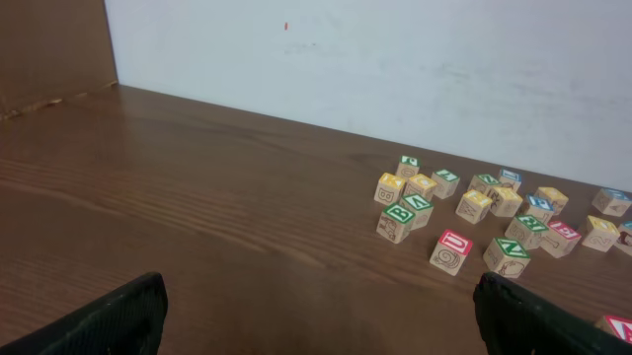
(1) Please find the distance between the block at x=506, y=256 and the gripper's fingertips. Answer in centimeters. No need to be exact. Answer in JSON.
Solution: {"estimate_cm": 31}
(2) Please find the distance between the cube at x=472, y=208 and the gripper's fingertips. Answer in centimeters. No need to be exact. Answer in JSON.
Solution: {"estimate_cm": 38}
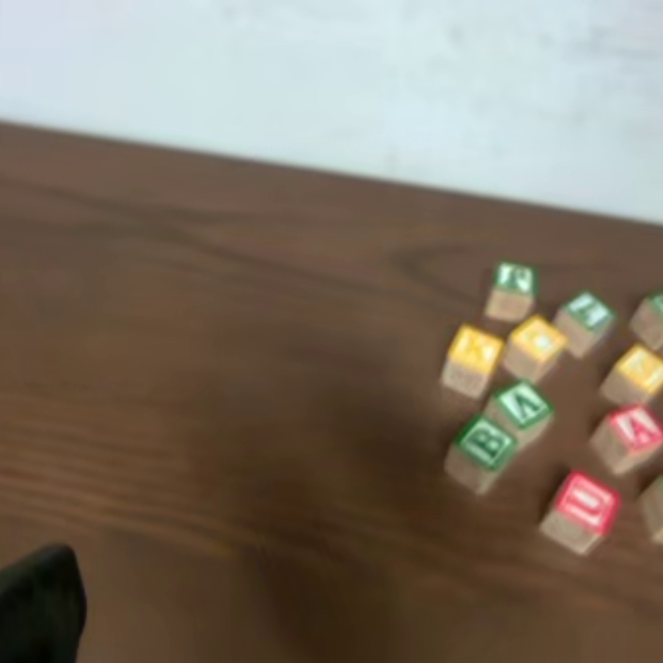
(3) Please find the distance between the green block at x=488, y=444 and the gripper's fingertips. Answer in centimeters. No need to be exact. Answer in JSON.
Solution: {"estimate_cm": 29}
